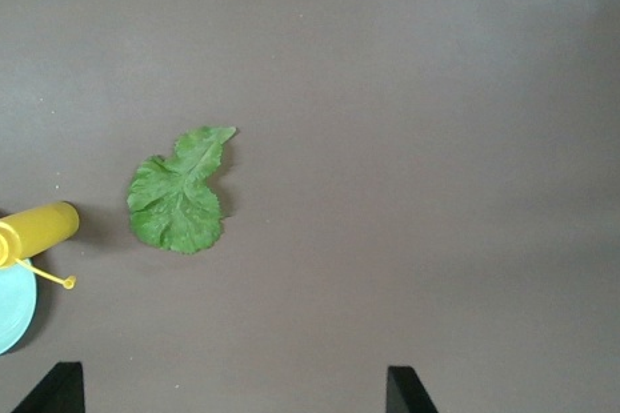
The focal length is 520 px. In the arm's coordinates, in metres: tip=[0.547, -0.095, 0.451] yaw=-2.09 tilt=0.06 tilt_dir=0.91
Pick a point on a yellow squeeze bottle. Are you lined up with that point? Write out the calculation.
Yellow squeeze bottle: at (6, 241)
Where the gripper would land: (284, 199)
Gap right in the image ≈ -0.256 m
Gap up in the image ≈ -0.020 m
Image right, in the arm's axes = (cos(yaw), sin(yaw)) = (cos(-2.09), sin(-2.09)) = (-0.496, -0.868)
Image up, in the arm's axes = (-sin(yaw), cos(yaw)) = (0.868, -0.496)
Move = gap right × image right + gap up × image up = -0.256 × (-0.496, -0.868) + (-0.020) × (0.868, -0.496) = (0.110, 0.232) m
New position = tip + move = (0.547, -0.095) + (0.110, 0.232) = (0.657, 0.137) m
Distance to move = √(0.110² + 0.232²) = 0.257 m
Lined up (within 0.02 m)? 0.257 ≥ 0.02, so no
